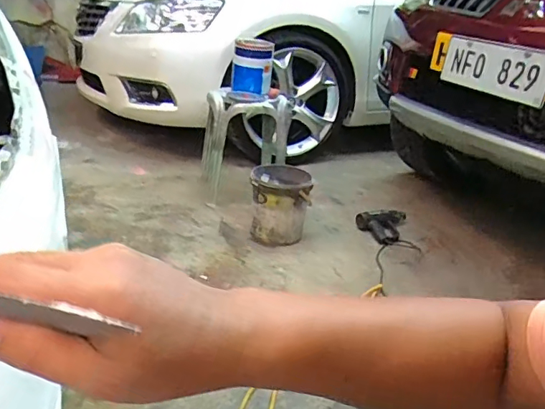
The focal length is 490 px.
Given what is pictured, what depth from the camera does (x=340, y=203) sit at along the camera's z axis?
2409 mm

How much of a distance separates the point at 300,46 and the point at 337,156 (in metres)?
0.684

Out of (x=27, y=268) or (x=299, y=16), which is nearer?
(x=27, y=268)

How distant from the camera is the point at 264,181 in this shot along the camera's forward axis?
1882mm

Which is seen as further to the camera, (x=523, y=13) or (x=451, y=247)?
(x=451, y=247)

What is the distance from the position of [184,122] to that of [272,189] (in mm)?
995

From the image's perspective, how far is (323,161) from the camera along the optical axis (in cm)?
276.2

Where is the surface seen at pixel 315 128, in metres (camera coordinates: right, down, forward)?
(0.256, -0.450, 2.878)

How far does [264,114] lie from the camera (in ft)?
6.825

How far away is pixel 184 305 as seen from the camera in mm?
254

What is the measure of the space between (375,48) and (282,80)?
1.835 feet

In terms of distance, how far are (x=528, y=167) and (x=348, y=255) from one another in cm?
66.7

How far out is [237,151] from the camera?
2741 millimetres

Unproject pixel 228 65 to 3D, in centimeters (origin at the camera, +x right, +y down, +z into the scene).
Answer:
(-19.7, -61.9, 218.3)

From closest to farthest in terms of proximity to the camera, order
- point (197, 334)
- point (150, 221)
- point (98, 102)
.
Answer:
1. point (197, 334)
2. point (150, 221)
3. point (98, 102)

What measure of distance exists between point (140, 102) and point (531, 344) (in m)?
2.384

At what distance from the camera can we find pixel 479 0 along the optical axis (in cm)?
160.9

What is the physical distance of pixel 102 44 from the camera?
245.1 centimetres

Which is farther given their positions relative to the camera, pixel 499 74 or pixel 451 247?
pixel 451 247

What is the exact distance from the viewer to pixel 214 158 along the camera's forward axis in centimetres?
208.0

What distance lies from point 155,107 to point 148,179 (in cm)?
36.9

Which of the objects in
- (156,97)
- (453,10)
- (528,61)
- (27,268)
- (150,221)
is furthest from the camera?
(156,97)

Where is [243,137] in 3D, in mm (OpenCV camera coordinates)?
(-157, -362, 2643)
